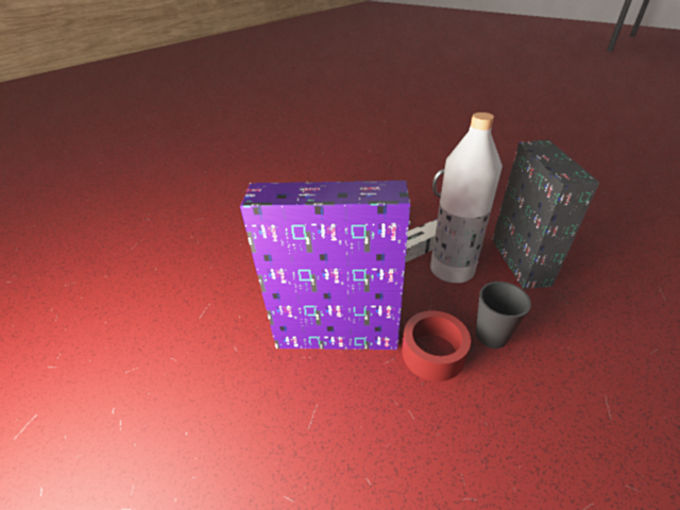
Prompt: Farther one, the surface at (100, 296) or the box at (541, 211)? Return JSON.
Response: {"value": "surface at (100, 296)"}

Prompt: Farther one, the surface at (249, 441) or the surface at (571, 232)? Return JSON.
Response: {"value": "surface at (571, 232)"}

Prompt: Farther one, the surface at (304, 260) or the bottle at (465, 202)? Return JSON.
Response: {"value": "bottle at (465, 202)"}

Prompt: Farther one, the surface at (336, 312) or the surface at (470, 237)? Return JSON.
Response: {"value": "surface at (470, 237)"}

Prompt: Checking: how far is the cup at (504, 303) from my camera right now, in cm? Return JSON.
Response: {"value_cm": 63.5}

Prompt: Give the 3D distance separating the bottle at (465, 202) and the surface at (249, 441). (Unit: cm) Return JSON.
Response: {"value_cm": 49.0}

